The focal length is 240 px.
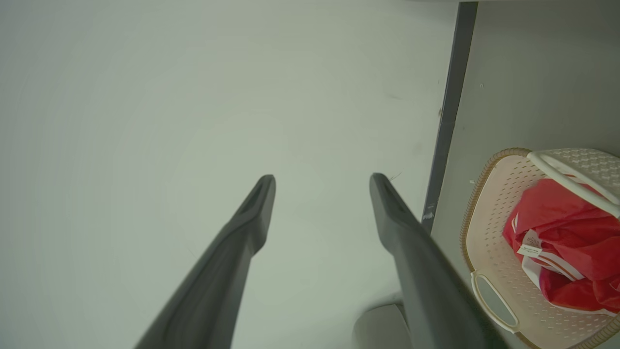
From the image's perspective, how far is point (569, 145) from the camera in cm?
35.0

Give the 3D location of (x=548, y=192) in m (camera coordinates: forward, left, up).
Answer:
(0.326, -0.336, -0.028)

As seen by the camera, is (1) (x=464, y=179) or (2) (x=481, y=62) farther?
(1) (x=464, y=179)

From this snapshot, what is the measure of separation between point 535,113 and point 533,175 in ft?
0.35

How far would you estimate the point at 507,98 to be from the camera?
433mm

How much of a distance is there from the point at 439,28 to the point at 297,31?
0.32 metres

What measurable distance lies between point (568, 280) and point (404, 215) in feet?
1.38

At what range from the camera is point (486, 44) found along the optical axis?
451 millimetres

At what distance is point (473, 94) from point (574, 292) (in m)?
0.39

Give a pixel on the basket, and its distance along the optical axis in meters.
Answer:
(489, 232), 0.468 meters

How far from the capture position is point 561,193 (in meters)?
0.31

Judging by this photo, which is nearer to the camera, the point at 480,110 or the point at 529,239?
the point at 529,239

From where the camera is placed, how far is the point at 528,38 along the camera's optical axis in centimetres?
37.1

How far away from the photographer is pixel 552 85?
13.94 inches

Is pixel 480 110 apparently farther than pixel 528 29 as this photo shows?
Yes

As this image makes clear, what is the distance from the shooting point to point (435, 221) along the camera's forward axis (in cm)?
74.8

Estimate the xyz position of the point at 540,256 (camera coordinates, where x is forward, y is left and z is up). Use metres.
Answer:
(0.335, -0.336, -0.122)

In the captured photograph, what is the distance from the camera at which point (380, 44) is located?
0.50m
